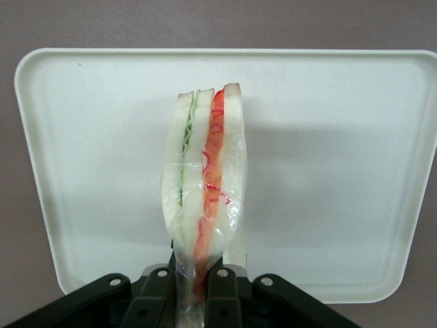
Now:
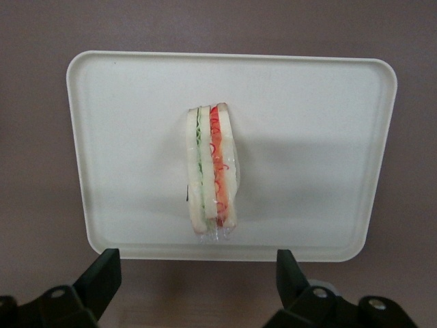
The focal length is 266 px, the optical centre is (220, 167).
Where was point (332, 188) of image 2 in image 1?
[361, 215]
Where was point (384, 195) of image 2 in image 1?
[427, 221]
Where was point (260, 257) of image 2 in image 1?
hidden
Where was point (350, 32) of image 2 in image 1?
[389, 15]
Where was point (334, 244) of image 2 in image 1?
[363, 281]
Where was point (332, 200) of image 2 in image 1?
[361, 229]
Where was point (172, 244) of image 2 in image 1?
hidden
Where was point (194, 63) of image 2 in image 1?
[184, 61]
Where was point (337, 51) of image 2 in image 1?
[371, 41]
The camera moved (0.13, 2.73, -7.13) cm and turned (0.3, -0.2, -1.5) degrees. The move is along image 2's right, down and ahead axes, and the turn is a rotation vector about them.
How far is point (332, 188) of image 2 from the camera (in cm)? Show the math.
Match in image 1: (361, 215)
Lens distortion: small
With the camera's turn undone = (361, 215) rotated by (-0.3, 0.2, 1.5) degrees = (361, 220)
Parallax in y = 220 - 188 = 32 px
Pixels from centre = 220 - 167 = 53 px
Depth = (focal length * move down - pixels from centre * move ahead) / parallax = (266 * 2.73 - 53 * (-7.13)) / 32 = (726.18 - (-377.89)) / 32 = 1104.07 / 32 = 34.5 cm
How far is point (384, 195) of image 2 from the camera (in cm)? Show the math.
Match in image 1: (427, 221)
Lens distortion: small
With the camera's turn undone = (427, 221) rotated by (-0.3, 0.2, 1.5) degrees = (427, 228)
Parallax in x = 427 - 384 = 43 px
Pixels from centre = 427 - 220 = 207 px
Depth = (focal length * move right - pixels from centre * move ahead) / parallax = (266 * 0.13 - 207 * (-7.13)) / 43 = (34.58 - (-1475.91)) / 43 = 1510.49 / 43 = 35.1 cm
